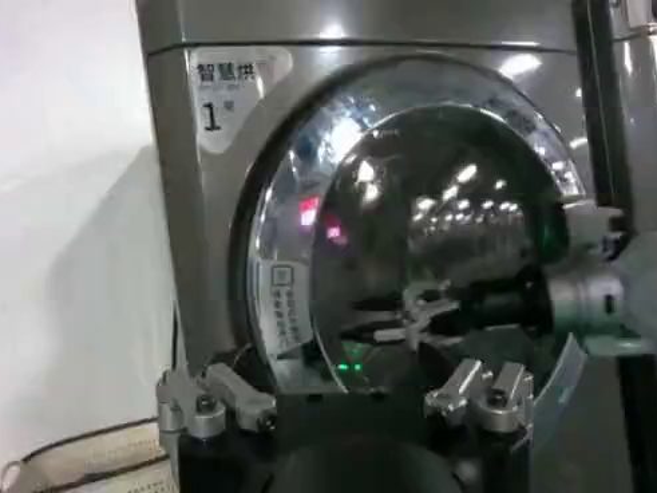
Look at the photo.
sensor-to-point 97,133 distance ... 1150 mm
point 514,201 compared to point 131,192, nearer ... Point 514,201
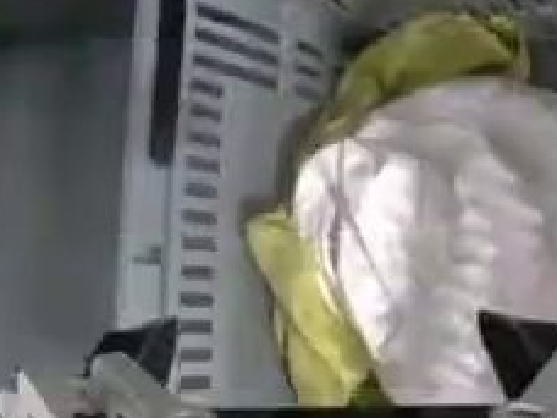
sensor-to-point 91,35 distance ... 731 mm
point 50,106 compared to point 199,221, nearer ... Point 199,221
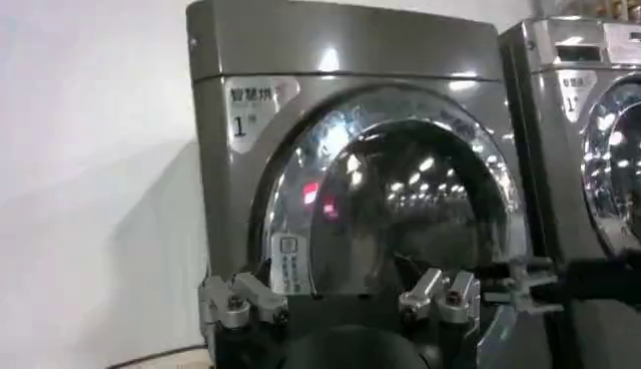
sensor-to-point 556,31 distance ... 802 mm
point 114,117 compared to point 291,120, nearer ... Point 291,120
